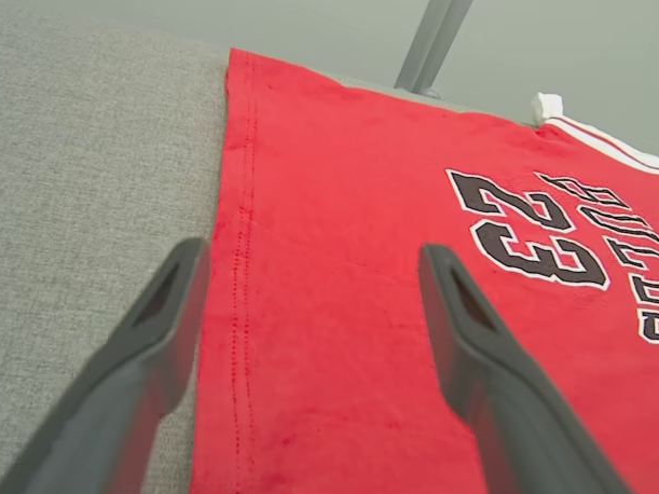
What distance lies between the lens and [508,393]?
76 mm

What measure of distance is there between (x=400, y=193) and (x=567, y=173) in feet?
0.55

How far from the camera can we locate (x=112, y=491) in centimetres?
6.4

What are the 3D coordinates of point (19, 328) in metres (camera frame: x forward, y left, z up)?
(0.174, 0.107, -0.028)

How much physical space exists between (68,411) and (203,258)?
0.129 ft

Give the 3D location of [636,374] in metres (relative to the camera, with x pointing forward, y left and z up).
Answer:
(0.252, -0.142, -0.059)

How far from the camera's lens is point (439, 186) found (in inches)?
12.55

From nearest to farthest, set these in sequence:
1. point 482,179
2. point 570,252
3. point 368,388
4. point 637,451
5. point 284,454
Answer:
1. point 284,454
2. point 368,388
3. point 637,451
4. point 570,252
5. point 482,179

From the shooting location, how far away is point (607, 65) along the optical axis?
81.0 centimetres

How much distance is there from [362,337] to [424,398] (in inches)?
1.30

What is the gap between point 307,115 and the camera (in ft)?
1.09

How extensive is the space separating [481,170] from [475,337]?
0.941 feet

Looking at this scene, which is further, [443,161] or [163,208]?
[443,161]

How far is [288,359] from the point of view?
0.641 ft

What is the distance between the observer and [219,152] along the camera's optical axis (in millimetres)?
278

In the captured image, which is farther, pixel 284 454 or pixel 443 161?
pixel 443 161

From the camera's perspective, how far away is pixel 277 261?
0.23m

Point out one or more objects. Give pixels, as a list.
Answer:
- garment (415, 334)
